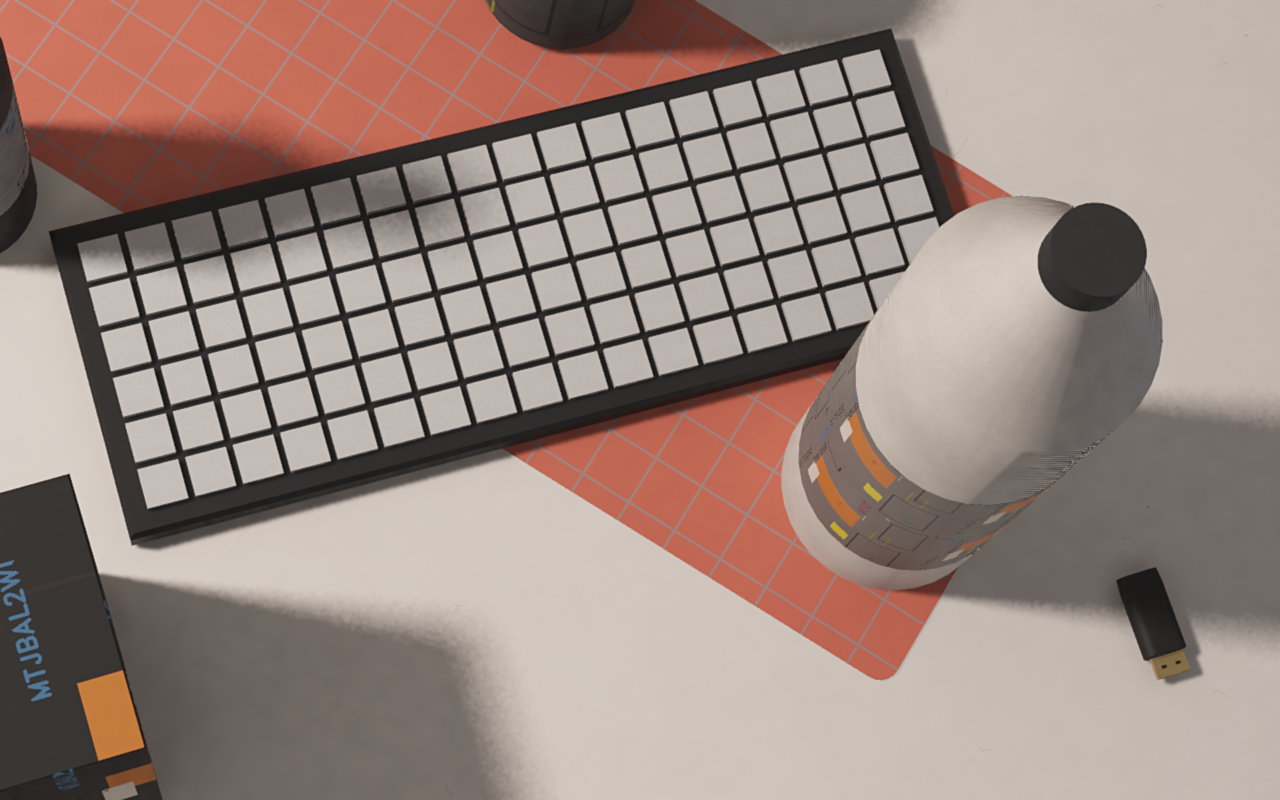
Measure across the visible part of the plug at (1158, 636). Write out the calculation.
Actual size ≈ 4.3 cm
Endpoints: (1136, 573), (1172, 675)
Size in pixels = √((1172 − 1136)² + (675 − 573)²) = 108 px
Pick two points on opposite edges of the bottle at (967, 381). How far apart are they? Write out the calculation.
Actual size ≈ 8.8 cm
Endpoints: (890, 293), (1055, 481)
Size in pixels = √((1055 − 890)² + (481 − 293)²) = 250 px
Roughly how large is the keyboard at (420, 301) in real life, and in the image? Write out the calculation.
Actual size ≈ 35.7 cm
Endpoints: (90, 388), (937, 165)
Size in pixels = √((937 − 90)² + (388 − 165)²) = 876 px
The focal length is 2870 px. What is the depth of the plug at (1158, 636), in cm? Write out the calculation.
Distance = focal length × actual size ÷ size in pixels = 2870 × 4.3 ÷ 108 = 114.3 cm
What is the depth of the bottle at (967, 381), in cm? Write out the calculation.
Distance = focal length × actual size ÷ size in pixels = 2870 × 8.8 ÷ 250 = 101.0 cm
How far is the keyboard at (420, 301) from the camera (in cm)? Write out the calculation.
Distance = focal length × actual size ÷ size in pixels = 2870 × 35.7 ÷ 876 = 117.0 cm
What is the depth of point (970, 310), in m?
0.913
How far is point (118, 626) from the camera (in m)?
1.116
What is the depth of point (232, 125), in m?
1.174
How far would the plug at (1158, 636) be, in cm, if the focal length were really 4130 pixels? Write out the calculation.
Distance = focal length × actual size ÷ size in pixels = 4130 × 4.3 ÷ 108 = 164.4 cm
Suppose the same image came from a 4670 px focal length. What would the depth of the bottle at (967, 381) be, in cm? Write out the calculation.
Distance = focal length × actual size ÷ size in pixels = 4670 × 8.8 ÷ 250 = 164.4 cm
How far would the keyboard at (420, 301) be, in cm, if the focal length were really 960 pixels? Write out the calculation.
Distance = focal length × actual size ÷ size in pixels = 960 × 35.7 ÷ 876 = 39.1 cm
